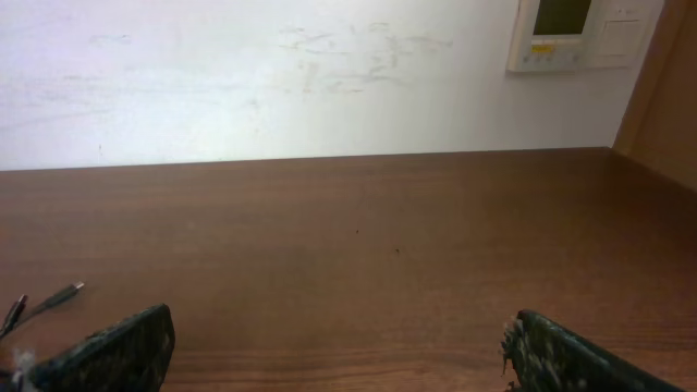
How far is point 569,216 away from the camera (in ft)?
1.505

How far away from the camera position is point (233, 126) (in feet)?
1.955

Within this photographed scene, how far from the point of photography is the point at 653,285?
348 millimetres

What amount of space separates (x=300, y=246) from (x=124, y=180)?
349 millimetres

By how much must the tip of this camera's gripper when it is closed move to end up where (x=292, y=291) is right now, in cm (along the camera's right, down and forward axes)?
(-5.2, 6.0, 25.1)

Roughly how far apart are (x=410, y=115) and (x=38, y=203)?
0.583 m

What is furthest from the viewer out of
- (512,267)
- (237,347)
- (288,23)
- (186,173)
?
(186,173)

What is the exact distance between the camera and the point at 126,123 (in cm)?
57.7

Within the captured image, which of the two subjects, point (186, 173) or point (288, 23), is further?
point (186, 173)

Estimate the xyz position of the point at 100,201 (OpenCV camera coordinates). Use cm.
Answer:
(-35.2, 1.0, 50.4)

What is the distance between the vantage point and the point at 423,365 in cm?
27.5

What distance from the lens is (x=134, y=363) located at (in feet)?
0.255

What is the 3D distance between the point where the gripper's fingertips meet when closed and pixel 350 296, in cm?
25.3

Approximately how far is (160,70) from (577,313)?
62.2 centimetres

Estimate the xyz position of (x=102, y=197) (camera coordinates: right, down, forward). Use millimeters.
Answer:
(-355, 4, 513)

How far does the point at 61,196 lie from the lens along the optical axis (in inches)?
20.39

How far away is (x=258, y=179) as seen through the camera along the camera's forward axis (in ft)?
1.846

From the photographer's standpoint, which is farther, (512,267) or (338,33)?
(338,33)

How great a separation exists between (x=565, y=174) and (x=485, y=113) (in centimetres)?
16.5

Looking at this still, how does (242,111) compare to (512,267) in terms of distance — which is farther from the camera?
(242,111)

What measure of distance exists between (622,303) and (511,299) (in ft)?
0.336

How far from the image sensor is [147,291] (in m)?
0.348

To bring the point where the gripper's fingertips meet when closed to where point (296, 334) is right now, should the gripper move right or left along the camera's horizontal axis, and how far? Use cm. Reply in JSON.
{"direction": "left", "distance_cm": 4.1}

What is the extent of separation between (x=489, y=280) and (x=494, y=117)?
1.223 ft

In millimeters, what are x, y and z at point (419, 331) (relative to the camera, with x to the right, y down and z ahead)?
(64, 118, 303)

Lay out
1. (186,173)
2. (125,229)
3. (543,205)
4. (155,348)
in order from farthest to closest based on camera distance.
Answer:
(186,173) > (543,205) > (125,229) > (155,348)

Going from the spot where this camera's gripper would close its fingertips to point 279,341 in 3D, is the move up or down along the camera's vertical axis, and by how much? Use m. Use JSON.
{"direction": "down", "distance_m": 0.088}
